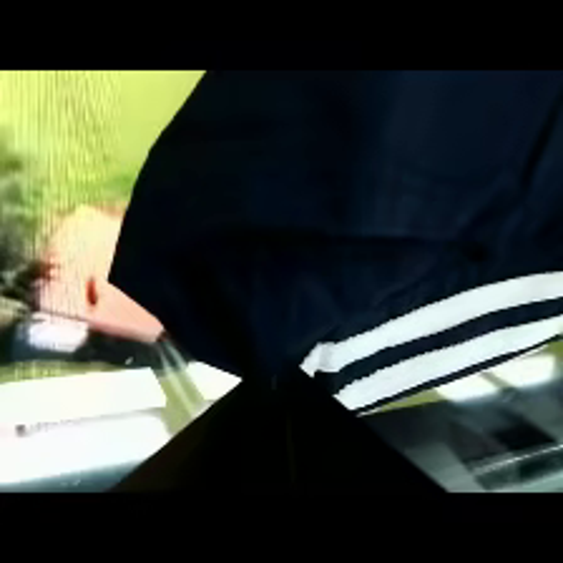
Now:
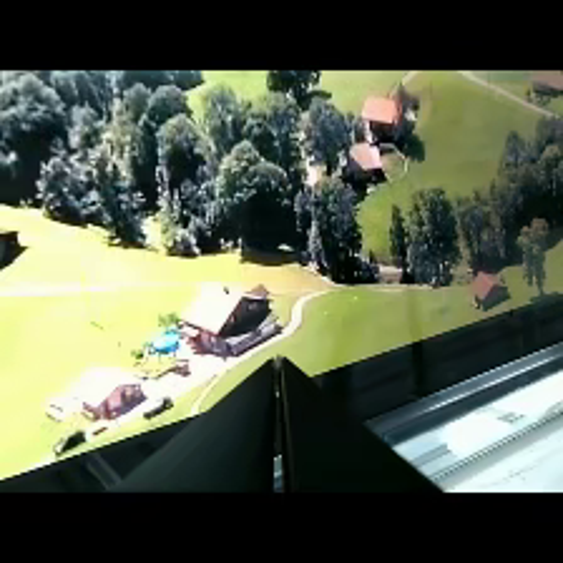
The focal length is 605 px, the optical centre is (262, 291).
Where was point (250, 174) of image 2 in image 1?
out of view
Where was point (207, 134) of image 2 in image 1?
out of view
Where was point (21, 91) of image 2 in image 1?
out of view
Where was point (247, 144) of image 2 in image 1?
out of view
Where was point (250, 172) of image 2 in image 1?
out of view
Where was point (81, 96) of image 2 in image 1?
out of view
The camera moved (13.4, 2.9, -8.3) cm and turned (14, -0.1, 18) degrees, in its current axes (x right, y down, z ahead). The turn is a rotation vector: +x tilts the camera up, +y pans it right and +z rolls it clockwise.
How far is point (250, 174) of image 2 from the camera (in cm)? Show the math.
Match in image 1: out of view, so can't triangulate
Estimated depth: about 32.5 cm
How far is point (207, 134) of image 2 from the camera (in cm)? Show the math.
Match in image 1: out of view, so can't triangulate
Estimated depth: about 31.0 cm
